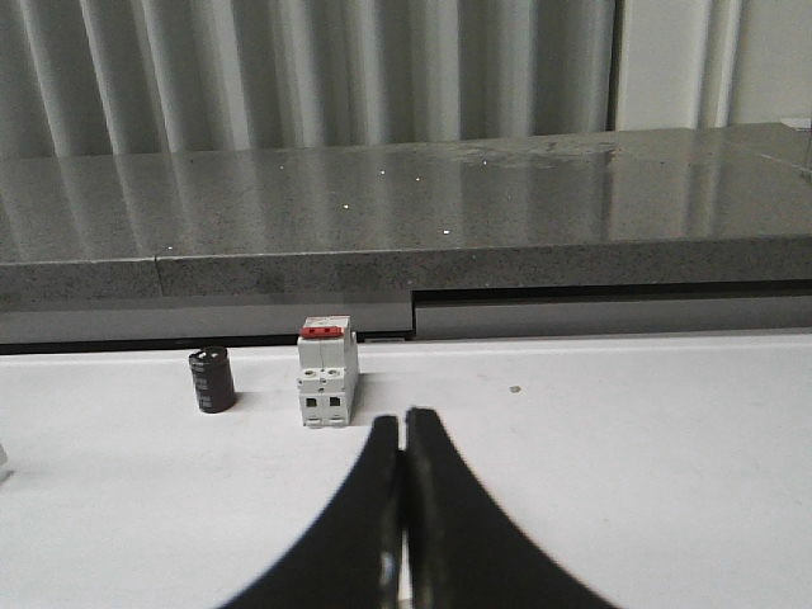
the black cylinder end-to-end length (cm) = 5
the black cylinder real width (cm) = 3
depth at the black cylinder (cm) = 48
